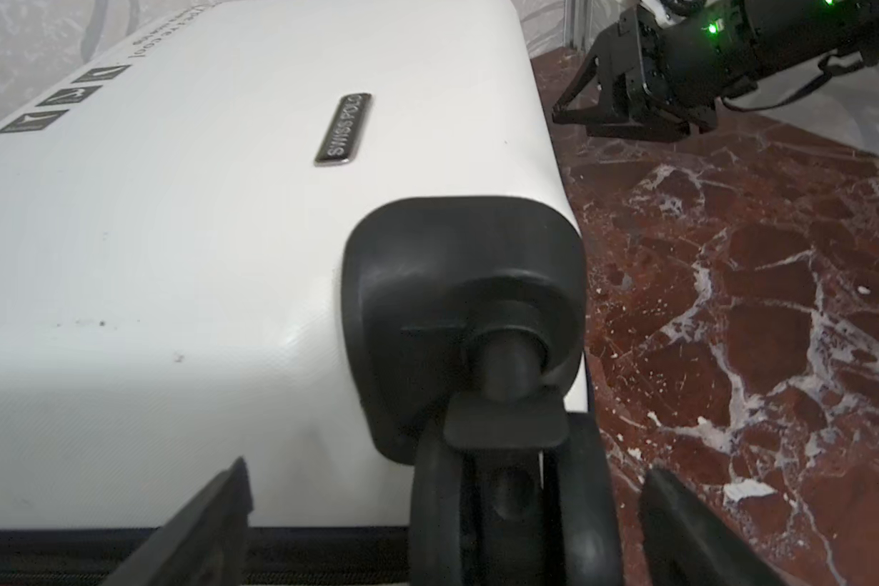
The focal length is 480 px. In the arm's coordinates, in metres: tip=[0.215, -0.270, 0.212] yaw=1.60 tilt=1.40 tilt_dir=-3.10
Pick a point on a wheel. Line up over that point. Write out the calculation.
Wheel: at (443, 584)
Where the gripper would land: (445, 530)
Offset right in the image ≈ 0.000 m
Offset up in the image ≈ -0.008 m
Image right, in the arm's axes = (cos(yaw), sin(yaw)) = (cos(1.60), sin(1.60)) = (-0.029, 1.000)
Image up, in the arm's axes = (-sin(yaw), cos(yaw)) = (-1.000, -0.029)
Move = offset right × image right + offset up × image up = 0.000 × (-0.029, 1.000) + (-0.008) × (-1.000, -0.029) = (0.008, 0.000) m
Target = tip + move = (0.215, -0.270) + (0.008, 0.000) = (0.223, -0.270) m
Length of the move = √(0.008² + 0.000²) = 0.008 m
Already lined up (within 0.02 m)? 0.008 < 0.02, so yes
